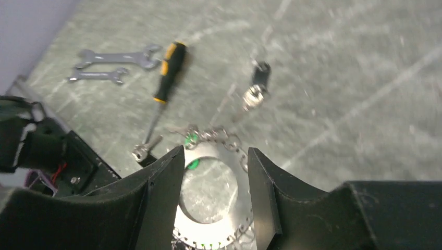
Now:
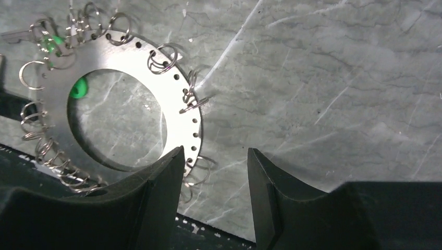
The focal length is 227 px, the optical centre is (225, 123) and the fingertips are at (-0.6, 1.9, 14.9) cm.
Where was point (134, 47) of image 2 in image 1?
[235, 151]
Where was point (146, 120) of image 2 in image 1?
[223, 193]
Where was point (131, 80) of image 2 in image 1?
[224, 167]
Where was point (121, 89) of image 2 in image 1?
[217, 170]
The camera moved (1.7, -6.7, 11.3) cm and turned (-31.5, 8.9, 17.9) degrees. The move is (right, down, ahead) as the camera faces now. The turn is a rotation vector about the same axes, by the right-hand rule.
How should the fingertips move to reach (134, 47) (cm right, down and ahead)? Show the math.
Same point in image 1: (235, 151)
Lens distortion: small
Without the rotation = (235, 151) rotated by (31.5, -8.9, -17.9) degrees = (186, 23)
Parallax in x = 186 − 134 = 52 px
Pixels from centre = 186 − 225 = -39 px
Depth = (focal length × move right − pixels from centre × move ahead) ÷ parallax = (227 × 1.7 − (-39) × 11.3) ÷ 52 = (385.9 − (-440.7)) ÷ 52 = 826.6 ÷ 52 = 15.9 cm
Right of the camera = (x − centre x) × depth ÷ focal length = (134 − 225) × 15.9 ÷ 227 = -6.4 cm
Down from the camera = (y − centre y) × depth ÷ focal length = (47 − 123) × 15.9 ÷ 227 = -5.3 cm
Offset = (right, down, depth) − fingertips = (-6.4, -5.3, 15.9) − (-0.6, 1.9, 14.9) = (-5.8, -7.2, 1.0) cm
Between the fingers? no
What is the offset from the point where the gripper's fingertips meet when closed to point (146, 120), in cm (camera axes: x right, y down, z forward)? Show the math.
Same point in image 1: (223, 193)
Lens distortion: small
Without the rotation = (223, 193) rotated by (31.5, -8.9, -17.9) degrees = (189, 70)
Parallax in y = 70 − 120 = -50 px
Pixels from centre = 70 − 123 = -53 px
Depth = (focal length × move down − pixels from centre × move ahead) ÷ parallax = (227 × (-6.7) − (-53) × 11.3) ÷ (-50) = (-1520.9 − (-598.9)) ÷ (-50) = -922 ÷ (-50) = 18.4 cm
Right of the camera = (x − centre x) × depth ÷ focal length = (146 − 225) × 18.4 ÷ 227 = -6.4 cm
Down from the camera = (y − centre y) × depth ÷ focal length = (120 − 123) × 18.4 ÷ 227 = -0.2 cm
Offset = (right, down, depth) − fingertips = (-6.4, -0.2, 18.4) − (-0.6, 1.9, 14.9) = (-5.8, -2.1, 3.5) cm
Between the fingers? no
